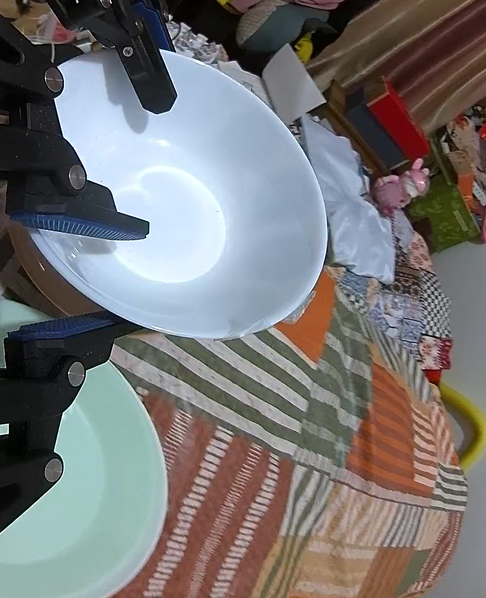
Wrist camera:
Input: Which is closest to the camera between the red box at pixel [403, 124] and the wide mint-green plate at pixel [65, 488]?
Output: wide mint-green plate
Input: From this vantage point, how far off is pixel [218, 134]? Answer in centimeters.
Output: 16.1
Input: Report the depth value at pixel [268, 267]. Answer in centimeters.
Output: 14.7
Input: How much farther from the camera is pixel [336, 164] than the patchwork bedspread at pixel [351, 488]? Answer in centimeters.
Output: 39.1
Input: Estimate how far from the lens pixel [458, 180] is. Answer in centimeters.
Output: 114.4
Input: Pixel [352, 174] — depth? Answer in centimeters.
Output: 78.2
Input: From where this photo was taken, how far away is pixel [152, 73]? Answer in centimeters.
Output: 11.6
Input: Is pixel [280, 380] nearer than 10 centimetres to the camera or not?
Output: no
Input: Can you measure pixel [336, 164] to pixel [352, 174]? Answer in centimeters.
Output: 7.2
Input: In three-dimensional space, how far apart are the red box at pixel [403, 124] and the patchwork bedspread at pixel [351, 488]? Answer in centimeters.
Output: 100.7
